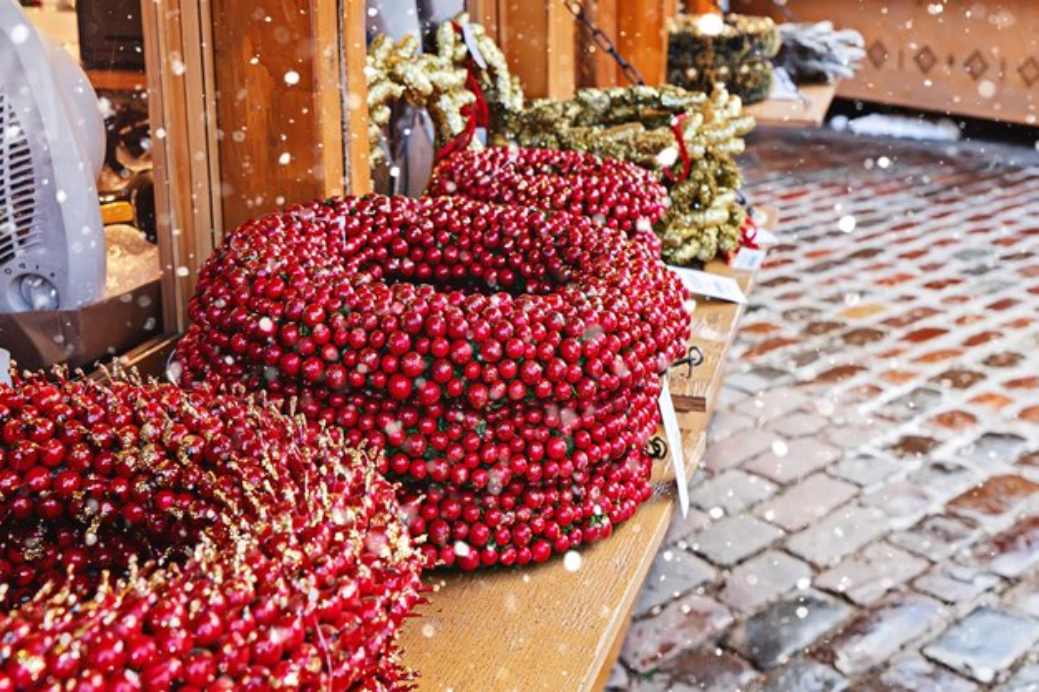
- Depth comparison between the spot at pixel (941, 448) and the red berry wreath located at (455, 357): which is farther?
- From the camera's viewpoint, the farther of the spot at pixel (941, 448) and the red berry wreath located at (455, 357) is the spot at pixel (941, 448).
- What is the distance between the camera and the spot at pixel (307, 25)? Roughly is fine.
- Looking through the camera, the spot at pixel (307, 25) is about 1.3 metres away.
- Let me know the depth of the paper tag located at (674, 443). Roughly is fine.
- The range from the camera to the paper tag located at (674, 443) is 1.3 metres.
- camera to the spot at pixel (714, 566) distance pls
Roughly is fine.
- The depth of the spot at pixel (714, 566) is 1.5 metres.
- What depth would a depth sensor at the camera report for the spot at pixel (216, 168)? Roughly is fine.
- From the lens, the spot at pixel (216, 168) is about 1.4 metres away.
- How far is the paper tag located at (674, 443) to the spot at pixel (941, 448)? Roughly is fine.
- Taking depth into account, the paper tag located at (674, 443) and the spot at pixel (941, 448) are 0.6 metres apart.
- I'm wondering how far the red berry wreath located at (455, 357) is from the spot at pixel (216, 168). Roughly is fine.
- The Euclidean distance from the spot at pixel (216, 168) to the red berry wreath located at (455, 357) measures 0.3 metres.
